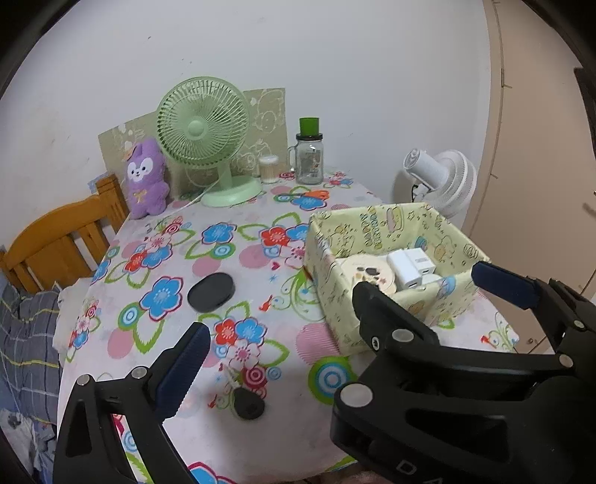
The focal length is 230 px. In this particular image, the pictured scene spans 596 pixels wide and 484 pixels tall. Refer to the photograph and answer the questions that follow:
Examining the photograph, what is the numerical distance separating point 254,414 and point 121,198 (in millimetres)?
723

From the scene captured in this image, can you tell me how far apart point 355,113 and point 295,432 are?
32.62 inches

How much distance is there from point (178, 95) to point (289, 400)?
0.55m

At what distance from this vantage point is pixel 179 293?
324 millimetres

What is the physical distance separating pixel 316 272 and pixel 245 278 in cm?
12.3

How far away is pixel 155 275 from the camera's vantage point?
35.7 cm

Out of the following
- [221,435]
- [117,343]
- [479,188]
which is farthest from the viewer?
[479,188]

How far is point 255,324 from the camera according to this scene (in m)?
0.28

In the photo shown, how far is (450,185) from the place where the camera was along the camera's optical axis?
64.0 cm

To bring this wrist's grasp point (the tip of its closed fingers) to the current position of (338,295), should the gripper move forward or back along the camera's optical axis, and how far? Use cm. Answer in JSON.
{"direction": "forward", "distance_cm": 7.5}

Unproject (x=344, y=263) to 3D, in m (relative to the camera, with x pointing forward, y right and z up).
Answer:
(0.301, 0.058, -0.005)

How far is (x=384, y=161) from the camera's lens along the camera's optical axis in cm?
78.5

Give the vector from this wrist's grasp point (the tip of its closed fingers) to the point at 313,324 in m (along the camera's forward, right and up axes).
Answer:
(0.149, 0.017, -0.046)

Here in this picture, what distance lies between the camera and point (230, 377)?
0.731 ft

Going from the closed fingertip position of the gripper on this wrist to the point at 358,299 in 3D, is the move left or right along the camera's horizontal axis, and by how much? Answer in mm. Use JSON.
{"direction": "right", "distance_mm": 28}

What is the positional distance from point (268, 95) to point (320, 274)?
1.916 ft

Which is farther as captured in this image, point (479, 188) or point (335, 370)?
point (479, 188)

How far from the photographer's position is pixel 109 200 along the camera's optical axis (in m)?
0.51

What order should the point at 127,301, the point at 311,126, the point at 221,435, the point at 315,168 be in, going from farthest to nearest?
the point at 315,168, the point at 311,126, the point at 127,301, the point at 221,435

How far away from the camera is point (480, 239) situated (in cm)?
100.8

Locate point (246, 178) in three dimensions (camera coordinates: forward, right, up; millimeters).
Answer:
(627, -157, 240)

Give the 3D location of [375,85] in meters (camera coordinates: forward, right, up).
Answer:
(0.582, 0.255, 0.598)

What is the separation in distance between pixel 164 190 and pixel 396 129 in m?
0.82

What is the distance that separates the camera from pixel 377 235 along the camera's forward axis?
1.067 feet

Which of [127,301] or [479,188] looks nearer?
[127,301]

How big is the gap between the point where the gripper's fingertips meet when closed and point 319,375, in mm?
134

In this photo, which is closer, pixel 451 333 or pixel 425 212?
pixel 451 333
